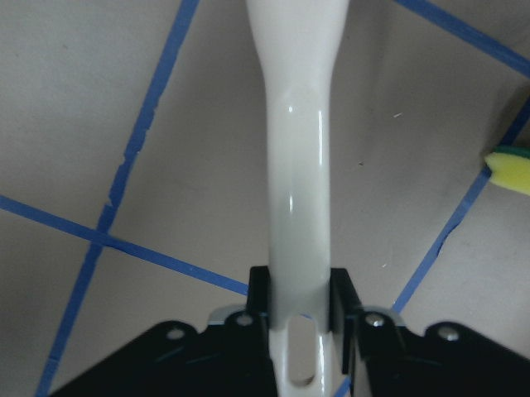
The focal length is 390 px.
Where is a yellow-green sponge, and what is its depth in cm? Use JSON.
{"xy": [508, 161], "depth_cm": 27.7}
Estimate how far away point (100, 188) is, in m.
0.273
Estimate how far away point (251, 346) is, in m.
0.100
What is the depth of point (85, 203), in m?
0.276
